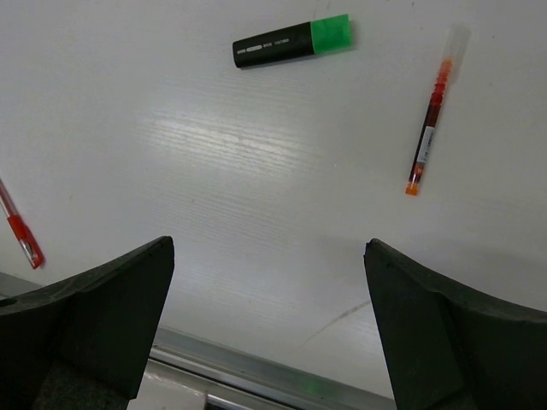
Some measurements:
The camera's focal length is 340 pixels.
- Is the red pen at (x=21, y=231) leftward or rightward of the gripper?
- Left.
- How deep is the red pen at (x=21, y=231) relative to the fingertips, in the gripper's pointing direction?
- 134 millimeters.
